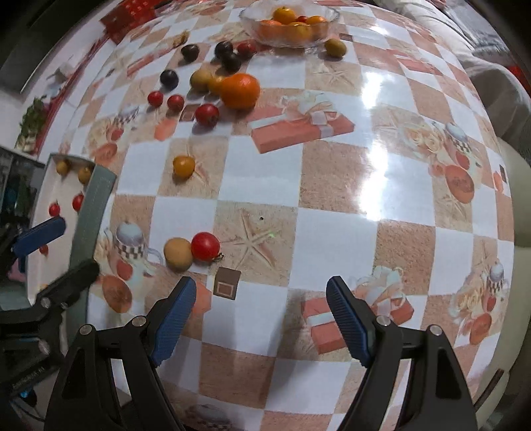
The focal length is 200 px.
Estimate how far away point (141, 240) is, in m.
0.18
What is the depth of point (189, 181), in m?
0.17
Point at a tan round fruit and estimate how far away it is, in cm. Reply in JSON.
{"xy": [178, 249], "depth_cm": 14.8}
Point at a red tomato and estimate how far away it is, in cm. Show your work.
Position in the image: (205, 244)
Opposite edges: (205, 232), (205, 261)
Apparent size = 261 - 232 = 29 px
Actual size ≈ 2.2 cm
Depth = focal length * actual size / apparent size = 200 * 2.2 / 29 = 15.2 cm
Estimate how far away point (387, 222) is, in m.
0.15
